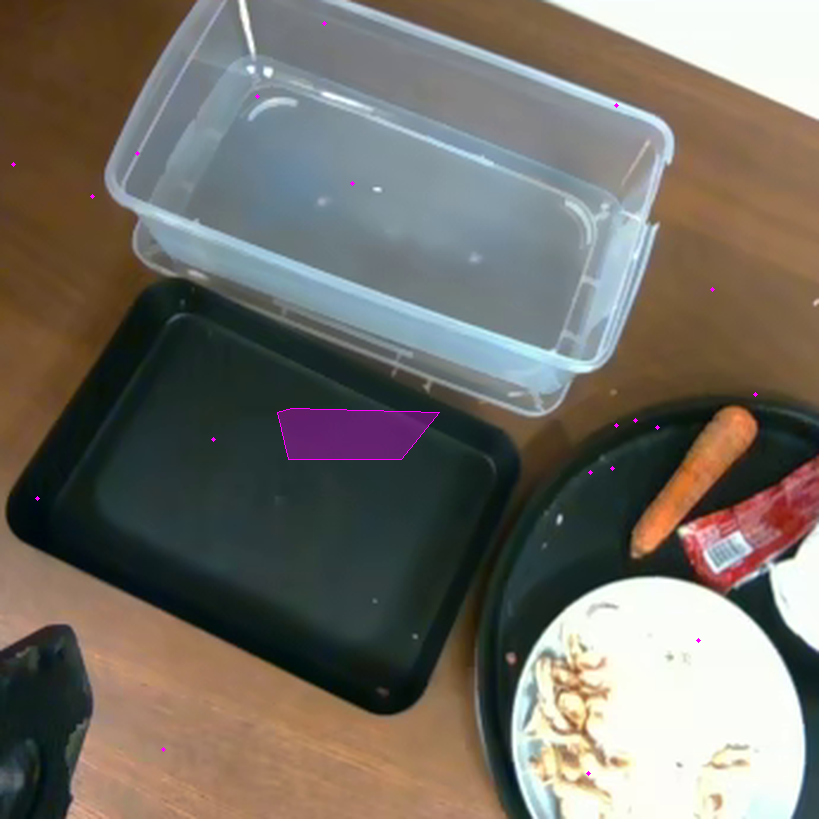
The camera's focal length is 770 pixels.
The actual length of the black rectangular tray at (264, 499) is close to 28.0 cm.
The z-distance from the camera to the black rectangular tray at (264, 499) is 50.3 cm.
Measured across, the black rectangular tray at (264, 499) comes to 19.8 cm.
